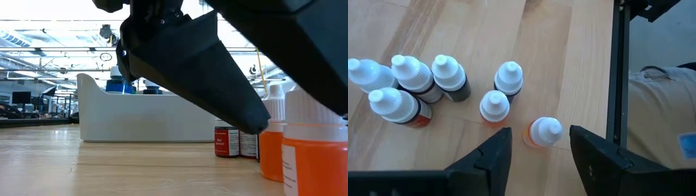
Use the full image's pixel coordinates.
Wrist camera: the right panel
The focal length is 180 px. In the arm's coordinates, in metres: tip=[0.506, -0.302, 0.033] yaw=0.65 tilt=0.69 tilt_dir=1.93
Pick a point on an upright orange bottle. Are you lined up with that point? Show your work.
Upright orange bottle: at (542, 132)
Where the gripper would land if lowered straight down: (539, 131)
Gap right in the picture ≈ -0.004 m
Gap up in the picture ≈ -0.003 m
Picture right, in the arm's axes = (cos(yaw), sin(yaw)) = (cos(0.65), sin(0.65)) = (0.796, 0.605)
Picture up, in the arm's axes = (-sin(yaw), cos(yaw)) = (-0.605, 0.796)
Move = gap right × picture right + gap up × picture up = -0.004 × (0.796, 0.605) + (-0.003) × (-0.605, 0.796) = (-0.001, -0.005) m
Goal = tip + move = (0.506, -0.302) + (-0.001, -0.005) = (0.505, -0.307) m
Distance to move = √((-0.001)² + (-0.005)²) = 0.005 m
Lined up (within 0.02 m)? 0.005 < 0.02, so yes
